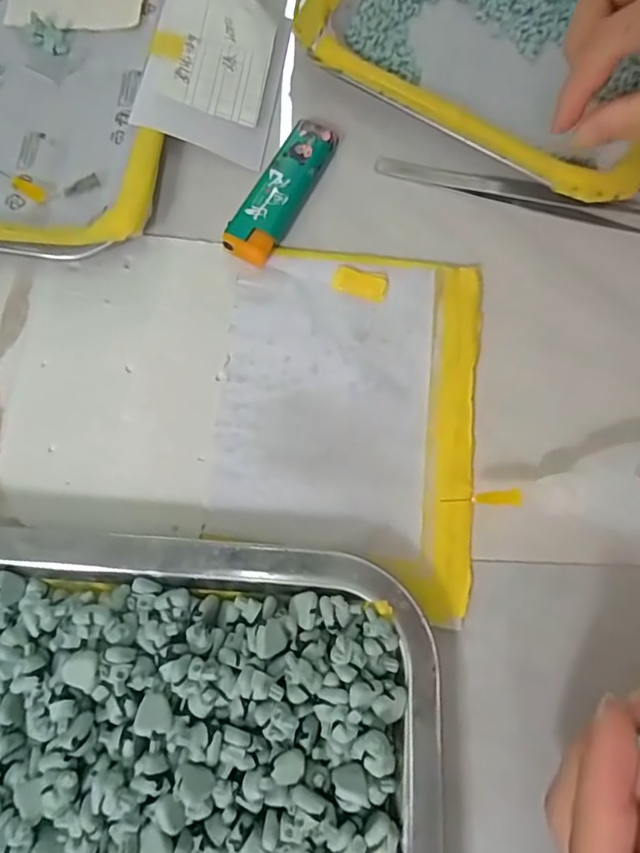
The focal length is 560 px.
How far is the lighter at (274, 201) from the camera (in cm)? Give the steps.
Endpoints: (327, 128), (238, 258)
Actual span ≈ 7.4 cm
Apparent span = √((327 − 238)² + (258 − 128)²) = 158 px
Distance = focal length × actual span / apparent span = 560 × 7.4 / 158 = 26.2 cm
